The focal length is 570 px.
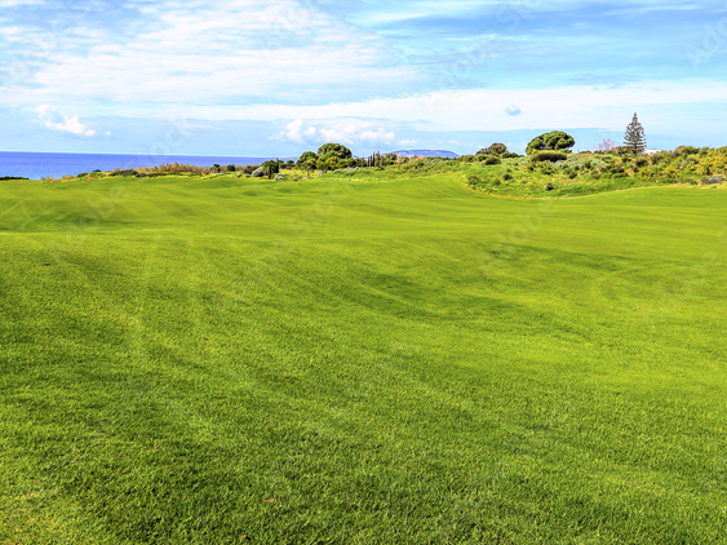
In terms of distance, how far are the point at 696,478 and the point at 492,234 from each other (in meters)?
16.2

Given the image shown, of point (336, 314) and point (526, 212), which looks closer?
point (336, 314)

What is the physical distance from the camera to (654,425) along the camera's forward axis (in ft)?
25.3

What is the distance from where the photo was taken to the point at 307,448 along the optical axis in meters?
6.69

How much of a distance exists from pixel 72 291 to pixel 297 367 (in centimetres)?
492

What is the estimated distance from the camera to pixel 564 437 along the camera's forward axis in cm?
733

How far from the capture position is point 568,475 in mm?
6425

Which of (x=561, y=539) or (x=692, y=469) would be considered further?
(x=692, y=469)

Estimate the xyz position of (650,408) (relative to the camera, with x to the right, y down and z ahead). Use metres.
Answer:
(4.28, 2.02, 8.25)

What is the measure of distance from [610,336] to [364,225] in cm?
1445

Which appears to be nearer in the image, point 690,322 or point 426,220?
point 690,322

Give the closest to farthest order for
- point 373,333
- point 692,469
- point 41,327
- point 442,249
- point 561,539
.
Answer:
point 561,539 → point 692,469 → point 41,327 → point 373,333 → point 442,249

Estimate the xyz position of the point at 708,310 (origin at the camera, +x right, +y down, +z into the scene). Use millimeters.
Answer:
(8600, 947, 13557)

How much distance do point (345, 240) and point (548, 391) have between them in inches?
430

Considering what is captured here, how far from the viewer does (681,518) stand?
18.7 ft

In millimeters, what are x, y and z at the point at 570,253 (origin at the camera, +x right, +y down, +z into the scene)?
(7211, -659, 19168)

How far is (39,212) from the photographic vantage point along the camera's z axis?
30.0 m

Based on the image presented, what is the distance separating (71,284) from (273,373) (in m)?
5.10

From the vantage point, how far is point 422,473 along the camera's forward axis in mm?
6348

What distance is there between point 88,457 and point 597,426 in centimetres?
617

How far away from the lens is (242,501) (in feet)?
18.7

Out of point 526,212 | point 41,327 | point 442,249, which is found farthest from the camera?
point 526,212

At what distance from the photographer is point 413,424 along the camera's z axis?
296 inches
